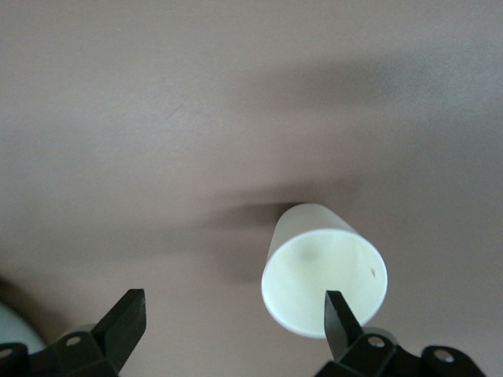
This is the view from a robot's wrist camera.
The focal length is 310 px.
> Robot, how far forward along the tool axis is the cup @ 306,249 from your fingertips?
About 4.1 inches.
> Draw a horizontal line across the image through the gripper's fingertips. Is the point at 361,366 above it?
No.
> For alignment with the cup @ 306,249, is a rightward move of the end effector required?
Yes.
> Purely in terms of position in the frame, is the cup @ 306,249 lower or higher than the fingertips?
Higher.
